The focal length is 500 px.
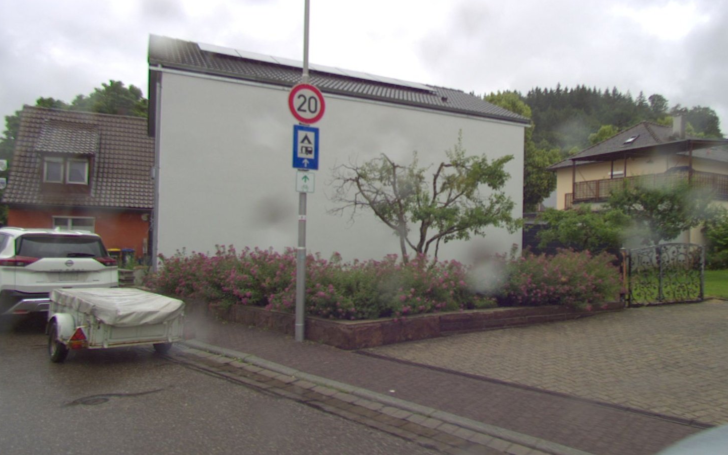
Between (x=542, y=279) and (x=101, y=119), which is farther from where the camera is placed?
(x=101, y=119)

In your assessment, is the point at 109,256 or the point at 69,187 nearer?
the point at 109,256

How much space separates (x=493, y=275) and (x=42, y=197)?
74.5 ft

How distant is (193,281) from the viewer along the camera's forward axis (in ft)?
34.5

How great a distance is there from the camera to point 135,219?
25.6m

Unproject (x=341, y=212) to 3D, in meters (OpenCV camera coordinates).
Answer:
(-0.60, -0.42, 14.22)

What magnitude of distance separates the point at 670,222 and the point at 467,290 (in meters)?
10.7

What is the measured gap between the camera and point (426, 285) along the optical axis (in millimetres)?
7820

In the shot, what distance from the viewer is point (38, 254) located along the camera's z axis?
8.20m

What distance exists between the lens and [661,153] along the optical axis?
92.4 ft

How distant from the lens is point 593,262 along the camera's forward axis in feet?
31.0

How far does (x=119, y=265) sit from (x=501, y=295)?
6.72 meters

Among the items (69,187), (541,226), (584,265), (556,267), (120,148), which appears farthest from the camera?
(120,148)

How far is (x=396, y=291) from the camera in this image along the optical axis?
744cm

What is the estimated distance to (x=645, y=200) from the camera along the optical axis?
17946 mm

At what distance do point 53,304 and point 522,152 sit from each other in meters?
14.0

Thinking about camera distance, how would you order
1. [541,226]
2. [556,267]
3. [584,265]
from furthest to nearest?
[541,226] → [584,265] → [556,267]

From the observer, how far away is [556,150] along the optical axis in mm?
44488

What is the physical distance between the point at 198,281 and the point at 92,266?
75.8 inches

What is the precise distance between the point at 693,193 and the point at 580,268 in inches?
389

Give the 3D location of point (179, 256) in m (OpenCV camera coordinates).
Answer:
(-3.82, 0.60, 10.78)

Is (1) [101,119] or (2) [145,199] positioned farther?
(1) [101,119]

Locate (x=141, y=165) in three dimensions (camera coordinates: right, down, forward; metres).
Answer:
(-11.60, -3.18, 27.23)
